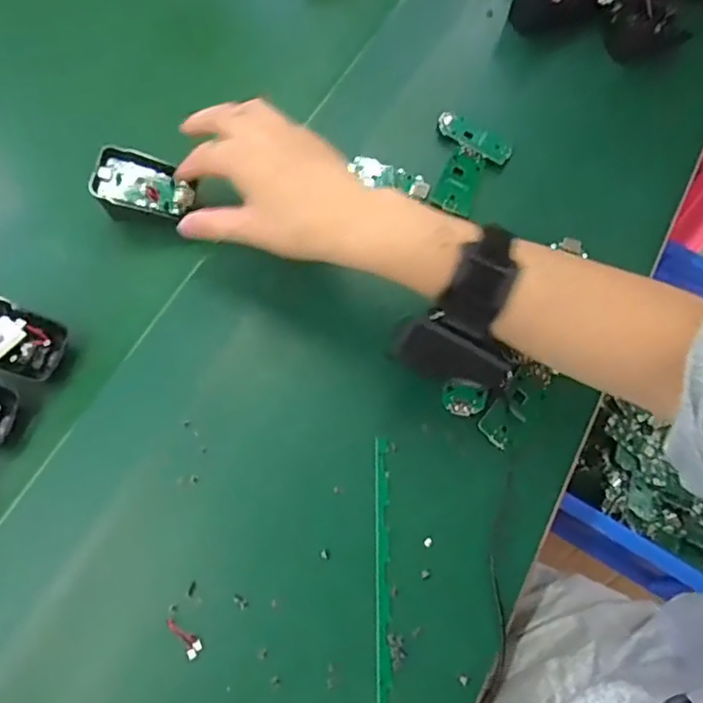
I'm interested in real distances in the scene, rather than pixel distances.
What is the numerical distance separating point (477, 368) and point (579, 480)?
0.381 meters

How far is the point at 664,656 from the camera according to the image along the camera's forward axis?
0.389 m

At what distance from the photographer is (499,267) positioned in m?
0.324

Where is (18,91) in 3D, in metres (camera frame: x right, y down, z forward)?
(-0.373, -0.292, 0.643)

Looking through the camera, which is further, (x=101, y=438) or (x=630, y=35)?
(x=630, y=35)

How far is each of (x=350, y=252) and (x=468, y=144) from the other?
189 millimetres

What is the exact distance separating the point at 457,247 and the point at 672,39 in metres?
0.367

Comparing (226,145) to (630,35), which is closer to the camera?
(226,145)

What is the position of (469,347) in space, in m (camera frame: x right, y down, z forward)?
(0.070, -0.002, 0.343)

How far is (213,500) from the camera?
35.8 cm

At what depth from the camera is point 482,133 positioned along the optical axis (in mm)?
470

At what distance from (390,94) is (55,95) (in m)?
0.417

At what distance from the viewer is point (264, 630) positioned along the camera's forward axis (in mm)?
335

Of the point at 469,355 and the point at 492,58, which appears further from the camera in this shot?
the point at 492,58

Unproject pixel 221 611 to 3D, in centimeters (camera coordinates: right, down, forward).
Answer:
(-7.6, 15.3, 33.7)

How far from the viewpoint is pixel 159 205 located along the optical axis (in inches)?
16.30

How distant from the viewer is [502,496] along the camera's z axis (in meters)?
0.370

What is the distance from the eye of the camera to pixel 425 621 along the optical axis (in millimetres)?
346

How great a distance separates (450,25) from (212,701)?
55.7 centimetres

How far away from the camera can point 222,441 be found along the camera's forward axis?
1.216 ft

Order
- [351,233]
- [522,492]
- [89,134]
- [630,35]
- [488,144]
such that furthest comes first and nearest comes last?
[89,134], [630,35], [488,144], [522,492], [351,233]

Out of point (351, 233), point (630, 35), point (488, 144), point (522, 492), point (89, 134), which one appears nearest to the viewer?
point (351, 233)

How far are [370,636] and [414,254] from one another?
227mm
